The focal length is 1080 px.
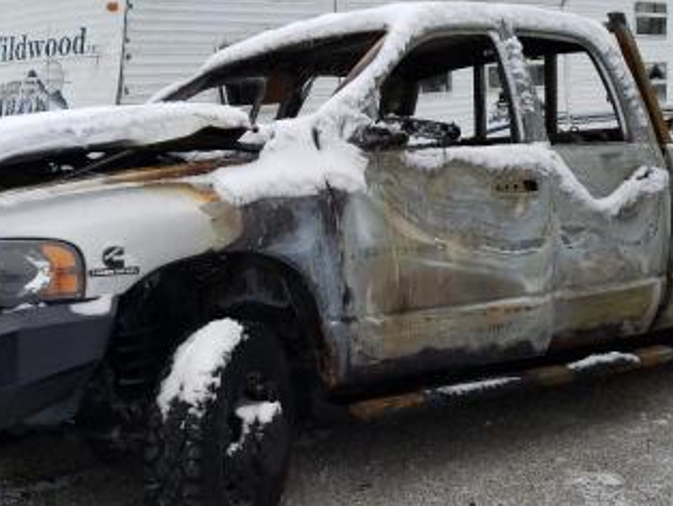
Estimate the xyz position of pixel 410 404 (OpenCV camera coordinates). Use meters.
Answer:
(0.28, 0.56, 3.99)

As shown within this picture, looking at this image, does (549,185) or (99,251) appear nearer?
(99,251)

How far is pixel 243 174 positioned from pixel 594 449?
209cm

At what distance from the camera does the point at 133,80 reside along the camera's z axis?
359 inches

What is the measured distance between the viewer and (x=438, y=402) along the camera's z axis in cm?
407

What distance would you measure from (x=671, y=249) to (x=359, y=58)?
171 centimetres

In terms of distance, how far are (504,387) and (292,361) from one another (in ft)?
3.01

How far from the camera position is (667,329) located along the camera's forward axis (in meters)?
5.23

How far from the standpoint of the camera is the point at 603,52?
197 inches

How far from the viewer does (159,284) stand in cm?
368

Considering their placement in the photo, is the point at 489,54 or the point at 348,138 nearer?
the point at 348,138

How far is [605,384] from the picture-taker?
18.9ft

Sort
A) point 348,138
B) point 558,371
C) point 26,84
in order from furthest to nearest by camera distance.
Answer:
point 26,84 > point 558,371 > point 348,138

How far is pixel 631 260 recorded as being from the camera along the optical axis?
15.6 feet

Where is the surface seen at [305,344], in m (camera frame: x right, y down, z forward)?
(-0.11, 0.33, 3.93)

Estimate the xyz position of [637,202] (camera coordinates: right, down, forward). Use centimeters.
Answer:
(133, -22, 479)

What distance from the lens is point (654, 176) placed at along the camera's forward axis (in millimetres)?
4911

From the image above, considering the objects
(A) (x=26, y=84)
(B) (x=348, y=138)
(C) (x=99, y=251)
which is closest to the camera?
(C) (x=99, y=251)

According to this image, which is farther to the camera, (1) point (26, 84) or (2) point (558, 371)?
(1) point (26, 84)

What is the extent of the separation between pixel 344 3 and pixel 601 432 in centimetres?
692

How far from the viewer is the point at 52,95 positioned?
9.58 m

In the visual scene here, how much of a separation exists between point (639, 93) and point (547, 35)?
56 centimetres

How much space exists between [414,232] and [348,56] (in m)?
1.03
